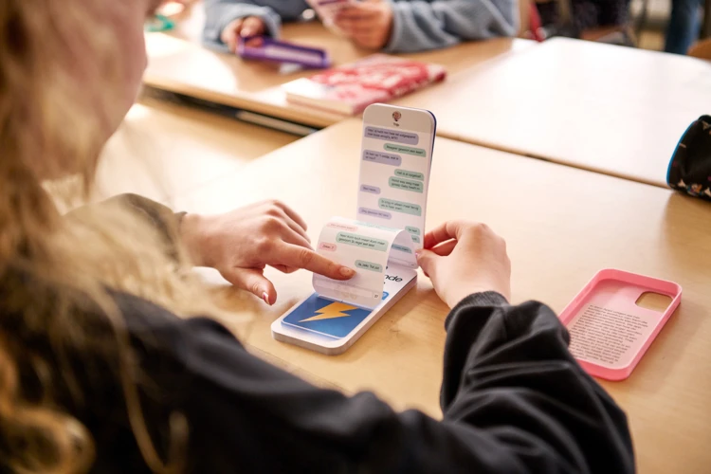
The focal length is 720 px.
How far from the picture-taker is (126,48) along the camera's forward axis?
0.57 metres

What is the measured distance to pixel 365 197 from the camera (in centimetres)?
98

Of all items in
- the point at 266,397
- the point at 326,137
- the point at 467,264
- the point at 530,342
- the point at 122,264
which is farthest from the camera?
the point at 326,137

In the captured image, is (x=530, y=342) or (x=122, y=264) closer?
(x=122, y=264)

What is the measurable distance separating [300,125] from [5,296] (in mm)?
1168

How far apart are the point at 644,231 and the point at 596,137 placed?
1.16 feet

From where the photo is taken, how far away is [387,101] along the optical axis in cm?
154

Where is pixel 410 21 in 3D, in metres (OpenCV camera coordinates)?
(0.14, -0.56, 1.89)

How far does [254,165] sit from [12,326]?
890 mm

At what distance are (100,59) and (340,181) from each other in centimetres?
74

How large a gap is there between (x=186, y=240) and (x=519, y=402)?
1.82ft

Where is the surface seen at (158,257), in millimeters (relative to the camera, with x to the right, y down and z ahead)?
(-154, 16, 564)

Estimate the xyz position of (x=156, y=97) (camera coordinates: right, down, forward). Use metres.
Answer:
(-0.47, -0.33, 1.72)

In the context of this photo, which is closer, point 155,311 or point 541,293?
point 155,311

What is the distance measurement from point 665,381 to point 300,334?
399mm

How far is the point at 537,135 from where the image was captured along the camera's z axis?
1.37m

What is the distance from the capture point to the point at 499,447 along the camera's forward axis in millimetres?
522

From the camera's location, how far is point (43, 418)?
43cm

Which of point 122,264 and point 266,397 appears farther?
point 122,264

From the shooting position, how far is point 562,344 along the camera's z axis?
2.10 ft

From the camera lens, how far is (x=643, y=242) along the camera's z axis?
1017mm

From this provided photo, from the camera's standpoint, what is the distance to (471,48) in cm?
193

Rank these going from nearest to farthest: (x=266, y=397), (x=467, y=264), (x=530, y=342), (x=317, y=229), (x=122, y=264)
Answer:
(x=266, y=397), (x=122, y=264), (x=530, y=342), (x=467, y=264), (x=317, y=229)
